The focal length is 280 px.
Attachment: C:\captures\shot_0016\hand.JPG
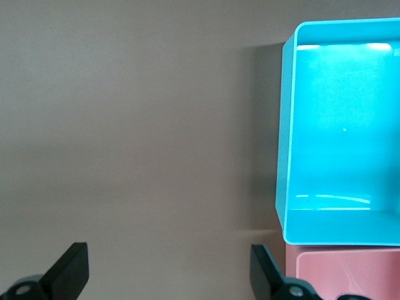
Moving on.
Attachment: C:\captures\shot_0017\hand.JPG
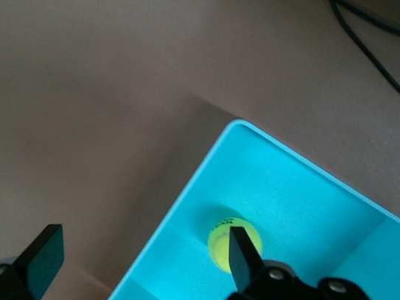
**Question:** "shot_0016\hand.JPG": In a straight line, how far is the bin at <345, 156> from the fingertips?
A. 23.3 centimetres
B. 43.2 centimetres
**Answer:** B

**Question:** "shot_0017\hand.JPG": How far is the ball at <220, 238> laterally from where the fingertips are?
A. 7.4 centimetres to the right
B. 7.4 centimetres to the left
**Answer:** A

